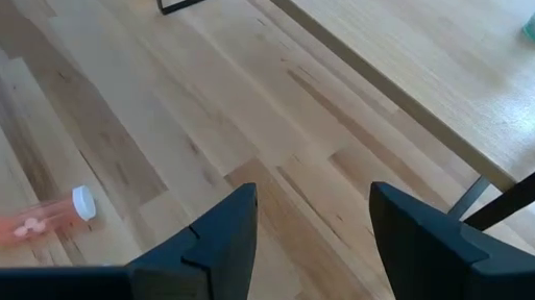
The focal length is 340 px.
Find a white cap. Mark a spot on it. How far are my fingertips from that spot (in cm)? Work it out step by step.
Where the fingertips would meet: at (320, 195), depth ≈ 10.9 cm
White cap: at (82, 196), depth ≈ 25.7 cm
Forward = object depth - fingertip depth = 25.7 - 10.9 = 14.8 cm
Right of the fingertips ≈ -16.8 cm
Down from the fingertips ≈ 2.6 cm
Straight-line distance = sqrt(forward^2 + right^2 + down^2) = sqrt(14.8^2 + (-16.8)^2 + 2.6^2) = 22.5 cm
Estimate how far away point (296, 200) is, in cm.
30.2
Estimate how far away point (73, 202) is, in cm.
25.3
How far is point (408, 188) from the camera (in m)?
0.323
